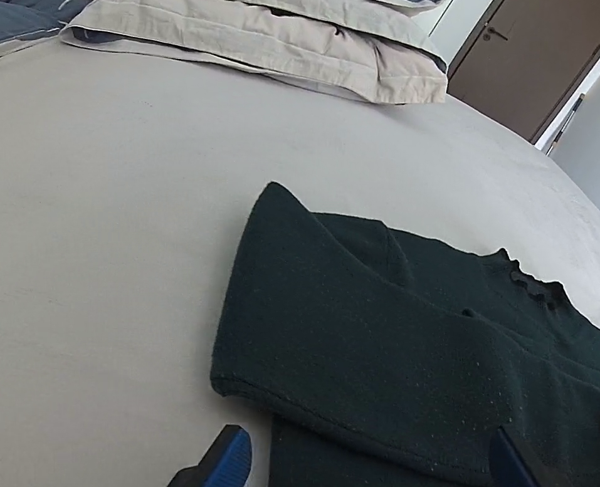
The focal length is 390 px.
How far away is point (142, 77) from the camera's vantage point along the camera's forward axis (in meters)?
0.46

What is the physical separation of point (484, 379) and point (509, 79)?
2.79 meters

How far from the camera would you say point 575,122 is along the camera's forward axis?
2.16m

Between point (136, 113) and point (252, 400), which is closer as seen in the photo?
point (252, 400)

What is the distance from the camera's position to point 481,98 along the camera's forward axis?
2.44 meters

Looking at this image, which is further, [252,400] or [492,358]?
[492,358]

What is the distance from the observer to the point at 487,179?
61.0cm

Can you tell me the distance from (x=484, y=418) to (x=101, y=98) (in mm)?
477

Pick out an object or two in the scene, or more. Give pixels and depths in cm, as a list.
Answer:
- white bed (56, 267): 19.4 cm
- brown door (545, 29): 197.8 cm
- dark green sweater (400, 368): 19.8 cm

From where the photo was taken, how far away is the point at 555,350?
0.936 ft

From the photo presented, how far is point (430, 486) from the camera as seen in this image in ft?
0.49

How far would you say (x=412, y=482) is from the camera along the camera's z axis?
0.490 ft

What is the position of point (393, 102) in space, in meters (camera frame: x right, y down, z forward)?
(0.154, -0.256, 0.635)

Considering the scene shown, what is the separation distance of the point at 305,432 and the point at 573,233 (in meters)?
0.73

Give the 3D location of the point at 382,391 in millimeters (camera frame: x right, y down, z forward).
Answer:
(42, 76, 183)

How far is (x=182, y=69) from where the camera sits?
51.9 cm

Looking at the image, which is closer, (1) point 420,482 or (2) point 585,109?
(1) point 420,482

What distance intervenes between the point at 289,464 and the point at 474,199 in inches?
18.29
